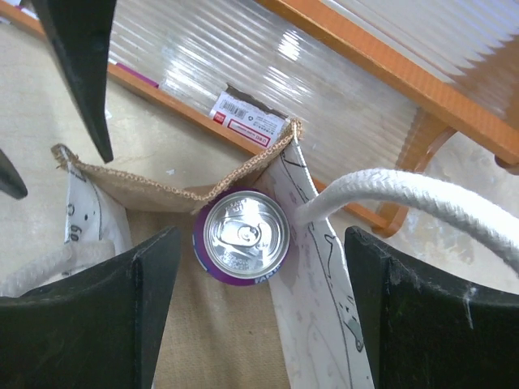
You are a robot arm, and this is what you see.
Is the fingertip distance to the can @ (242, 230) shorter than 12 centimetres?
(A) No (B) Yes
B
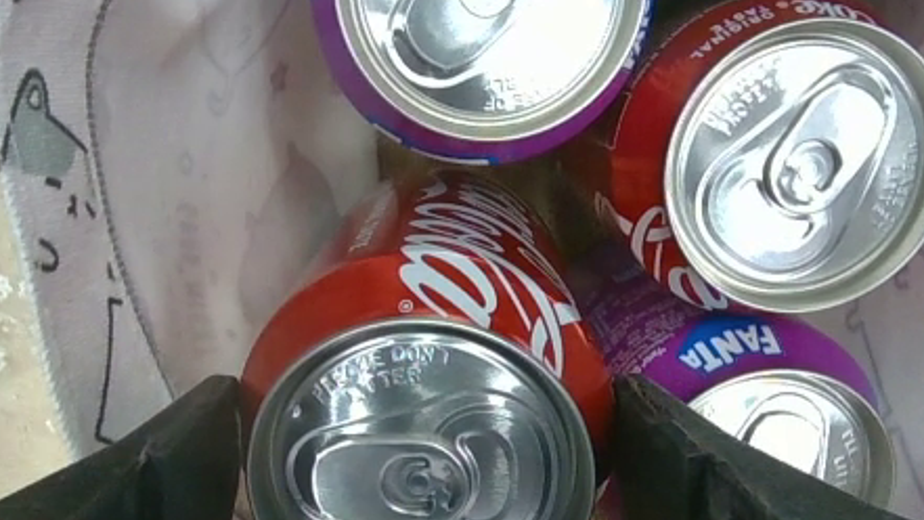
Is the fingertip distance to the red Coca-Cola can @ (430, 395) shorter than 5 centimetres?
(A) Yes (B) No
A
